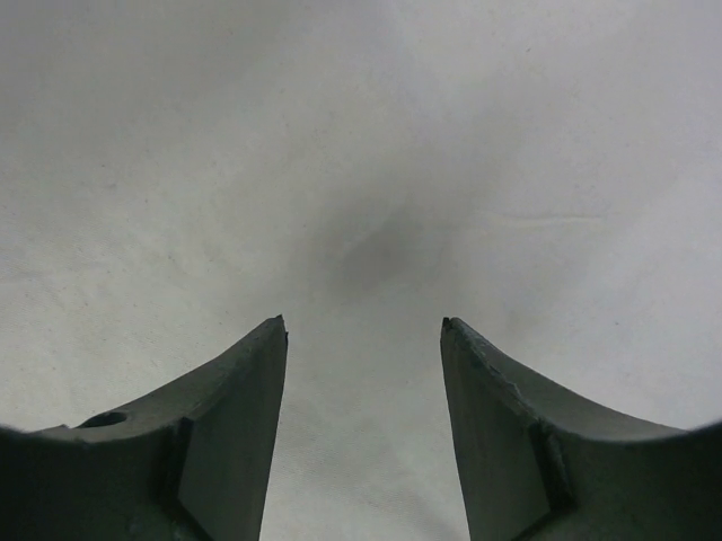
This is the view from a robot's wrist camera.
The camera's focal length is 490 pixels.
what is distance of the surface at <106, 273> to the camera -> Looks like 16.4 cm.
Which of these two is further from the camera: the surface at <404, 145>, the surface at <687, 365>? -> That would be the surface at <687, 365>.
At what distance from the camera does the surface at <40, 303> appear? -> I'd estimate 16.2 cm.
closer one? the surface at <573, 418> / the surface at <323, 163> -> That's the surface at <573, 418>.
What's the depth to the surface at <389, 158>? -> Close to 17.2 cm.
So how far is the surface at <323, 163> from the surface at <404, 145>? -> They're about 3.0 cm apart.
